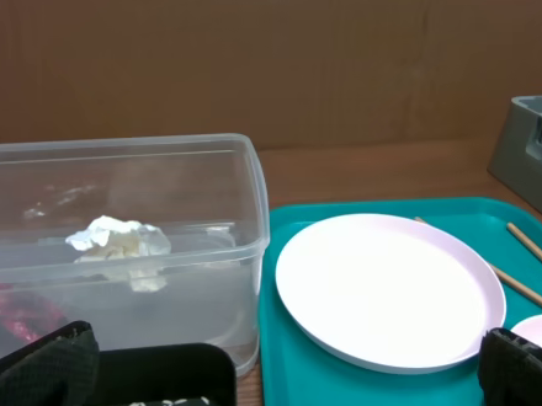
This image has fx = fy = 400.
in the picture how much farther away the surface at (256, 32) is than the surface at (149, 268)
Measure in cm. Round it. -> 31 centimeters, approximately.
Please identify which of the surface at (497, 358) and the surface at (306, 179) is nearest the camera. -> The surface at (497, 358) sits closer.
The surface at (423, 273) vs the surface at (16, 363): is the first one nearer the camera? -> Nope.
Estimate depth: the surface at (431, 348). Measure in cm. Round it. -> The surface at (431, 348) sits about 28 centimeters away.
